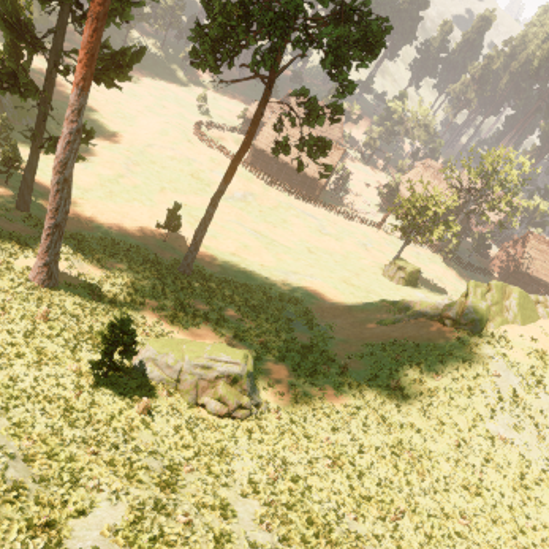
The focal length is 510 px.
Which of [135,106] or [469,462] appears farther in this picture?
[135,106]

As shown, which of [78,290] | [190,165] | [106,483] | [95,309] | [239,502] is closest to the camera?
[106,483]

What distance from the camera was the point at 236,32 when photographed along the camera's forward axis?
2664 centimetres

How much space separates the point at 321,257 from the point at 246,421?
113ft

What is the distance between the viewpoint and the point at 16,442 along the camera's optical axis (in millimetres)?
14721

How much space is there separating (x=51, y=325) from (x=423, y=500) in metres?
18.5

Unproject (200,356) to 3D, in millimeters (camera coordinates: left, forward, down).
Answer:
(3500, 22708, 3848)

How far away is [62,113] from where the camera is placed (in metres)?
59.8

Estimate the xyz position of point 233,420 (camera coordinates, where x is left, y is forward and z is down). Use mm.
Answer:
(1969, 22596, 6759)

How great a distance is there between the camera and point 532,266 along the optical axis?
82193 mm

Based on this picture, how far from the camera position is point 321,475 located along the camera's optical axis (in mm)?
20559

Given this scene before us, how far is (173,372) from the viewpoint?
73.0ft

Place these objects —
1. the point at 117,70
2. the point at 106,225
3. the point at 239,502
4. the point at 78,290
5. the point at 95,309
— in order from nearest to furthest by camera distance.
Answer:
1. the point at 239,502
2. the point at 95,309
3. the point at 78,290
4. the point at 117,70
5. the point at 106,225

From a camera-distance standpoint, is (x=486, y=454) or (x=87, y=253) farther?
(x=87, y=253)

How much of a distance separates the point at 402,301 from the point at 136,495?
29.0 m

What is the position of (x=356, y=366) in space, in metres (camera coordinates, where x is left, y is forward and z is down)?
(-4.71, 30.34, 5.59)

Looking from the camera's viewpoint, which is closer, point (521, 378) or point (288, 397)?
point (288, 397)

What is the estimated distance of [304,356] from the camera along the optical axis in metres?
29.7

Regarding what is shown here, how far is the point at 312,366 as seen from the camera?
28924 millimetres

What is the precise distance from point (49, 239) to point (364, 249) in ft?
148

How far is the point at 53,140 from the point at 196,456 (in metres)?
23.1

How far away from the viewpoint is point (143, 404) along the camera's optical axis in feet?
63.4

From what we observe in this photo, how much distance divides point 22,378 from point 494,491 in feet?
68.1
